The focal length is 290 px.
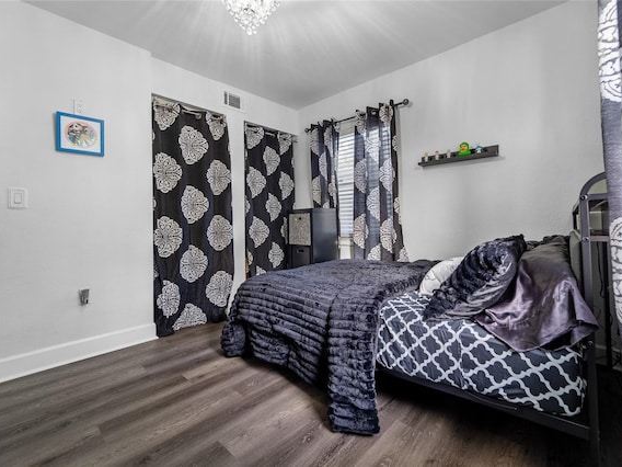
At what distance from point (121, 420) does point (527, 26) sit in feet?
12.8

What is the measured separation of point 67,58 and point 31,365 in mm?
2300

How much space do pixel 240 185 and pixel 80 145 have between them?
1537 millimetres

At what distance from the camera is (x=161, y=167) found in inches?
115

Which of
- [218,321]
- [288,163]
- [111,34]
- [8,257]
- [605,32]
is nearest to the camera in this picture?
[605,32]

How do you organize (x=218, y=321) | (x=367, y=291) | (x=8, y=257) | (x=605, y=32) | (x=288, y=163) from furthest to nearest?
(x=288, y=163) → (x=218, y=321) → (x=8, y=257) → (x=367, y=291) → (x=605, y=32)

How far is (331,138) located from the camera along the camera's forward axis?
365cm

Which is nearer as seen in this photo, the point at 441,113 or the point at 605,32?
the point at 605,32

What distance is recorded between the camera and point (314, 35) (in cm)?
252

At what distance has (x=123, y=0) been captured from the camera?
7.03 feet

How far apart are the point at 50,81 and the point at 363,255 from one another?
3105 mm

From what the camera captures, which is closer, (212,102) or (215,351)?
(215,351)

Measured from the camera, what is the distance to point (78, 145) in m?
2.34

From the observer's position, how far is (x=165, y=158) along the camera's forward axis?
2.95m

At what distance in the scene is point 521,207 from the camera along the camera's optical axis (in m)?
2.36

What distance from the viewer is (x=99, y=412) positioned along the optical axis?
1629 mm

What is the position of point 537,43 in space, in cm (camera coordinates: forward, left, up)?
(227, -182, 153)

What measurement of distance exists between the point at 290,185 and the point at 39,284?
109 inches

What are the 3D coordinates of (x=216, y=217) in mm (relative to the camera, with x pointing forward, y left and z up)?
(3298, 1054, 177)

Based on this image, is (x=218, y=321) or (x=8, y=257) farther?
(x=218, y=321)

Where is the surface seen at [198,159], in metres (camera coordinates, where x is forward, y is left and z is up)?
(3.15, 1.19, 0.79)

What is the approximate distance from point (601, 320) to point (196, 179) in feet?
12.0

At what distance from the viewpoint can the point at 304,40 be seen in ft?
8.48
